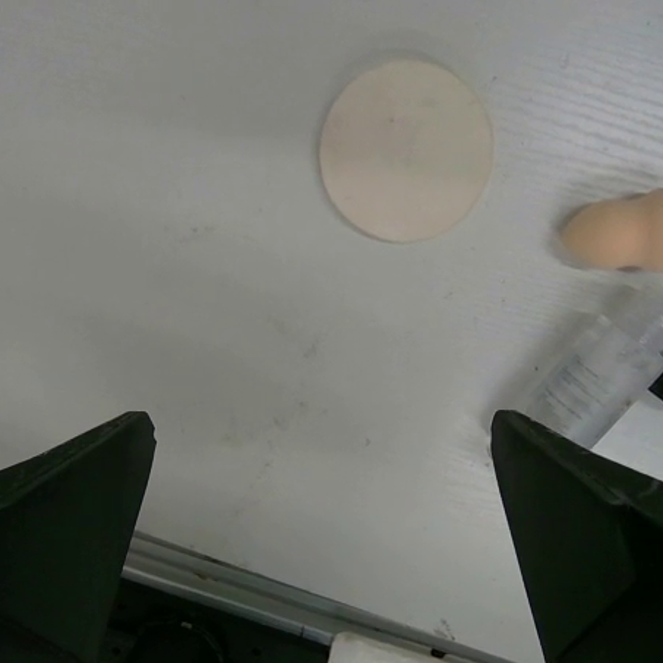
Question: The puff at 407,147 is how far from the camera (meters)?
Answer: The puff at 407,147 sits about 0.289 meters away.

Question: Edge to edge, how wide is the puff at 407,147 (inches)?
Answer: Roughly 3.4 inches.

